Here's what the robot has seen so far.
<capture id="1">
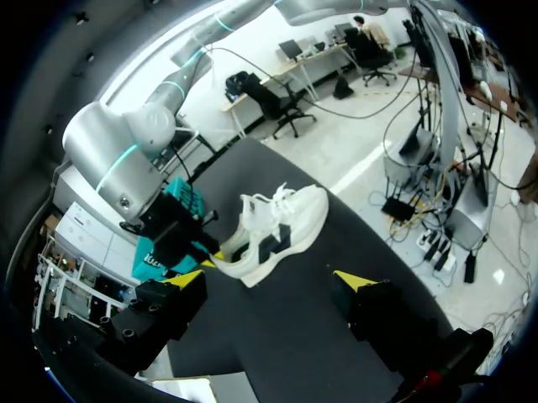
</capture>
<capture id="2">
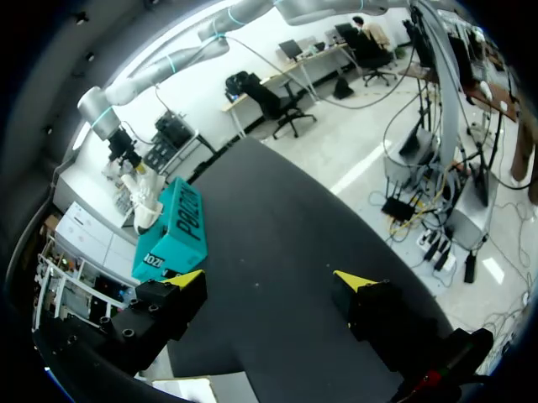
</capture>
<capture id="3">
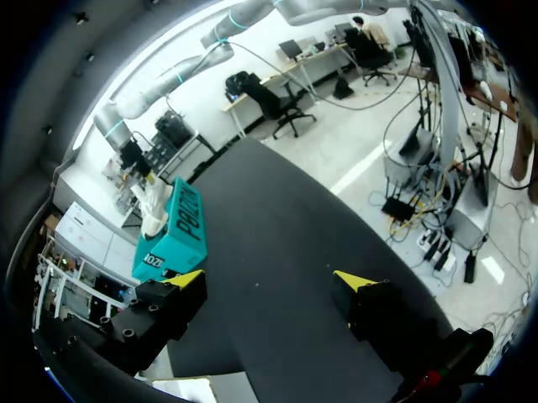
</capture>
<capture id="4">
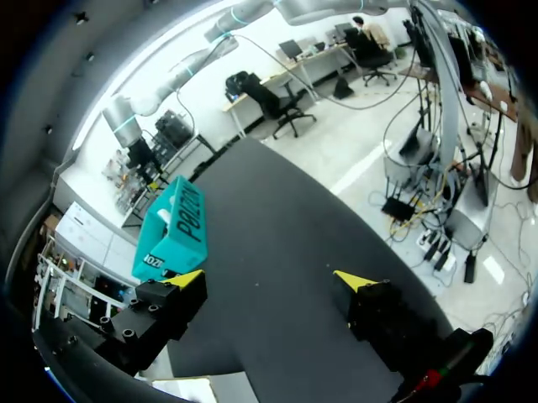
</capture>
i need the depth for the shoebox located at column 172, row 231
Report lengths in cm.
46 cm.
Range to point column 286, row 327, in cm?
29 cm.
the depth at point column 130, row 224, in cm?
290 cm.
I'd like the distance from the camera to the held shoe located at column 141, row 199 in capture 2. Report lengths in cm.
43 cm.
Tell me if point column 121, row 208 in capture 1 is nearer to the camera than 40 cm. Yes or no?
Yes.
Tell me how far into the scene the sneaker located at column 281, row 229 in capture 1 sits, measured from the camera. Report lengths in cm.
36 cm.
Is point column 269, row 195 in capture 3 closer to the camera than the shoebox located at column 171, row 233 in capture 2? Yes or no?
No.
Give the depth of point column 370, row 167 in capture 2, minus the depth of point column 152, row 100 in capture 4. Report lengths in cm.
88 cm.
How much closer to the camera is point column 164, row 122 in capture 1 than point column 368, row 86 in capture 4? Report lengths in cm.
186 cm.
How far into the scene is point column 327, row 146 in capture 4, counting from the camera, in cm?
176 cm.
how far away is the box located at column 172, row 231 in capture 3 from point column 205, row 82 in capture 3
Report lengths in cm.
302 cm.
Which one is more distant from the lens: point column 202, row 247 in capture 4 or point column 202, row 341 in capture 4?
Point column 202, row 247 in capture 4.
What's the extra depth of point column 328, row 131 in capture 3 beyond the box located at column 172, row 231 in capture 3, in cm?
145 cm.
